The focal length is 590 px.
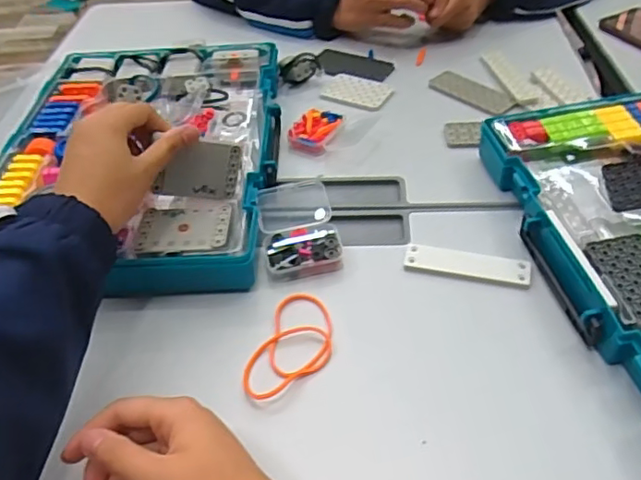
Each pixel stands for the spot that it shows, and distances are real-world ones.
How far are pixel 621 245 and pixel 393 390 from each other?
0.682 feet

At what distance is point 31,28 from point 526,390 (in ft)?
7.816

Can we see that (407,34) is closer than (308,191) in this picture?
No

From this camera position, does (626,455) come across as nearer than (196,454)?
No

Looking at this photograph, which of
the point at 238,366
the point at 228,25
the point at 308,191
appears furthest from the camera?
the point at 228,25

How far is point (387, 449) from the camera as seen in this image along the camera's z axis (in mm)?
390

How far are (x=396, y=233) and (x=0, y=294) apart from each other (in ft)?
1.041

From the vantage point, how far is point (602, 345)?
0.416 meters

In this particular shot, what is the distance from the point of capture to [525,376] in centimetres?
41.3

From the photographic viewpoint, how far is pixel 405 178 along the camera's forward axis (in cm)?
57.7

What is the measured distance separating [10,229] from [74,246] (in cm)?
4.0

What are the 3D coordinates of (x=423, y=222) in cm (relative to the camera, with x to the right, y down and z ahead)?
(9.2, -1.5, 52.9)

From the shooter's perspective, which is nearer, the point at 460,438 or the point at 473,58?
the point at 460,438

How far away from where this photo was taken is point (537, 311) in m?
0.451

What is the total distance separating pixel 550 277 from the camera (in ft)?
1.533

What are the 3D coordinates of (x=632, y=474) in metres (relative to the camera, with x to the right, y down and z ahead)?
(0.196, 0.148, 0.371)

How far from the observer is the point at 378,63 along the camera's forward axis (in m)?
0.729

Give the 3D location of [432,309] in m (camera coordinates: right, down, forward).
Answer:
(0.087, 0.054, 0.458)

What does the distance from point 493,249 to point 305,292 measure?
168 millimetres

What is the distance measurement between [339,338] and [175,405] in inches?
5.60

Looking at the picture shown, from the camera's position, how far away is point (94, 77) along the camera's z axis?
2.219ft

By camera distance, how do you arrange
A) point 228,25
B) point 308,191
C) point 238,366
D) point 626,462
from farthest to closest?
point 228,25 → point 308,191 → point 238,366 → point 626,462

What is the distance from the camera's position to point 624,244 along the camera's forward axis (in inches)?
17.72
